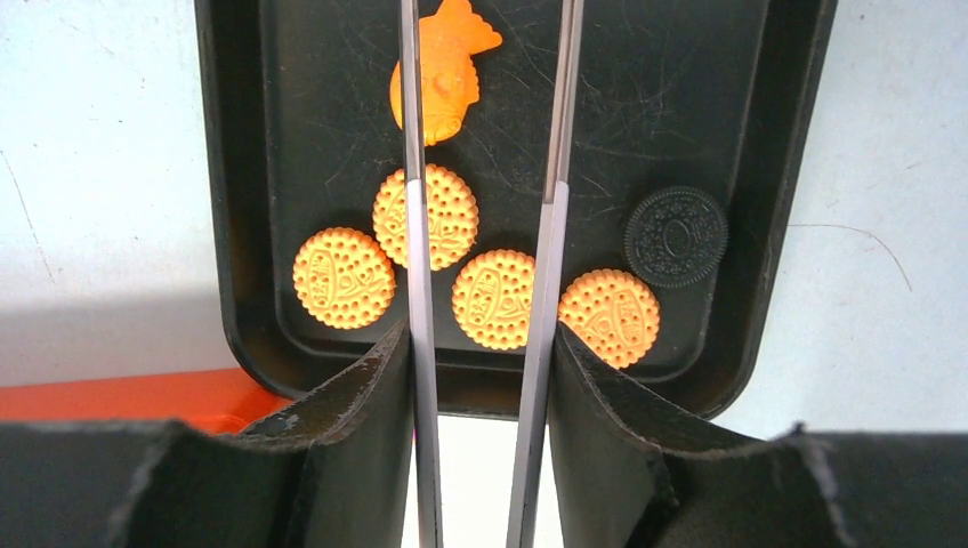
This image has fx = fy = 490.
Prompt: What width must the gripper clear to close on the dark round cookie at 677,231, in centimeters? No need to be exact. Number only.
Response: 4

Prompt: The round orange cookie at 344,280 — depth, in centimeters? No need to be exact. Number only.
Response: 23

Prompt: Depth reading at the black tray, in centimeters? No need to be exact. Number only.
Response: 21

